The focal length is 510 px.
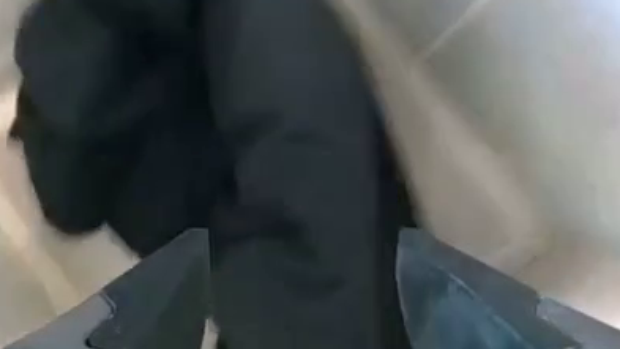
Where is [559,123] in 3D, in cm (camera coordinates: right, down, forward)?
(11.5, -2.4, 24.8)

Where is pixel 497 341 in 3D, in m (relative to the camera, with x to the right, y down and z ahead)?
(0.025, 0.023, 0.072)

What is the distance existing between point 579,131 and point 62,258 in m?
0.296

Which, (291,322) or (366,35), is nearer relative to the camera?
(291,322)

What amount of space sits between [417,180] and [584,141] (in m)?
0.107

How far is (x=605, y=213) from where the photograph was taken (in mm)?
261

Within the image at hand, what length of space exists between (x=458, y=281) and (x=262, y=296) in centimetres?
13.6

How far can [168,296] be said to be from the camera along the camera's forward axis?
0.072 m

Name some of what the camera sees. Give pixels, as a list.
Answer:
- black garment (226,193)

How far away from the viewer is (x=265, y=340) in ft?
0.668

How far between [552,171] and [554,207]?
30 mm

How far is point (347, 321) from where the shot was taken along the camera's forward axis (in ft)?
0.669

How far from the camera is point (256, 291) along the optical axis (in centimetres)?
20.8

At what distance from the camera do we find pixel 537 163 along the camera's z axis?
0.934ft

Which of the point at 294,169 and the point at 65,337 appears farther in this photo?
the point at 294,169

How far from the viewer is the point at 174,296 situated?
0.073 m

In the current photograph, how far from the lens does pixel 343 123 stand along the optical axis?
0.224 meters
